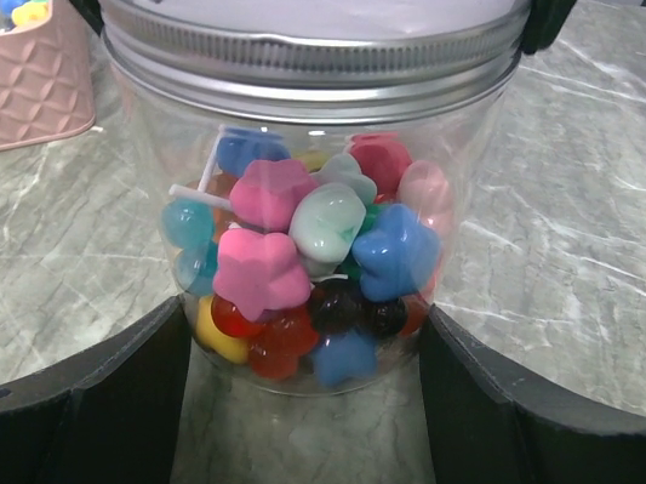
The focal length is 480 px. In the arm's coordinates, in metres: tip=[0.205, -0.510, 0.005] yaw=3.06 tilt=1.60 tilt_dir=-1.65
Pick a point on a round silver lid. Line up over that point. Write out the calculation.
Round silver lid: at (255, 75)
Spot straight below the gripper: (309, 316)
Gap right in the picture ≈ -0.005 m
Gap up in the picture ≈ -0.020 m (as if seen from straight overhead; perspective puts the point's pixel above the landing spot)
Picture right, in the arm's axes = (cos(yaw), sin(yaw)) = (cos(3.06), sin(3.06)) = (-0.997, 0.082)
Picture up, in the arm's axes = (-sin(yaw), cos(yaw)) = (-0.082, -0.997)
Move = gap right × picture right + gap up × picture up = -0.005 × (-0.997, 0.082) + (-0.020) × (-0.082, -0.997) = (0.007, 0.020) m
Target = tip + move = (0.205, -0.510) + (0.007, 0.020) = (0.212, -0.490) m
Length of the move = √(0.007² + 0.020²) = 0.021 m
Lined up already (within 0.02 m)? 0.021 ≥ 0.02, so no
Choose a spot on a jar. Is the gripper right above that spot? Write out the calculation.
Jar: at (307, 165)
Spot straight below the gripper: (309, 316)
Gap right in the picture ≈ 0.001 m
Gap up in the picture ≈ -0.017 m (as if seen from straight overhead; perspective puts the point's pixel above the landing spot)
Picture right, in the arm's axes = (cos(yaw), sin(yaw)) = (cos(3.06), sin(3.06)) = (-0.997, 0.082)
Picture up, in the arm's axes = (-sin(yaw), cos(yaw)) = (-0.082, -0.997)
Move = gap right × picture right + gap up × picture up = 0.001 × (-0.997, 0.082) + (-0.017) × (-0.082, -0.997) = (0.000, 0.017) m
Target = tip + move = (0.205, -0.510) + (0.000, 0.017) = (0.205, -0.493) m
Length of the move = √(0.000² + 0.017²) = 0.017 m
Lined up (within 0.02 m)? 0.017 < 0.02, so yes
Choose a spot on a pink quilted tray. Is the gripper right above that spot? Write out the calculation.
Pink quilted tray: at (16, 86)
Spot straight below the gripper: (309, 316)
Gap right in the picture ≈ -0.130 m
Gap up in the picture ≈ 0.102 m
Picture right, in the arm's axes = (cos(yaw), sin(yaw)) = (cos(3.06), sin(3.06)) = (-0.997, 0.082)
Picture up, in the arm's axes = (-sin(yaw), cos(yaw)) = (-0.082, -0.997)
Move = gap right × picture right + gap up × picture up = -0.130 × (-0.997, 0.082) + 0.102 × (-0.082, -0.997) = (0.121, -0.112) m
Target = tip + move = (0.205, -0.510) + (0.121, -0.112) = (0.326, -0.622) m
Length of the move = √(0.121² + (-0.112)²) = 0.165 m
Lined up (within 0.02 m)? 0.165 ≥ 0.02, so no
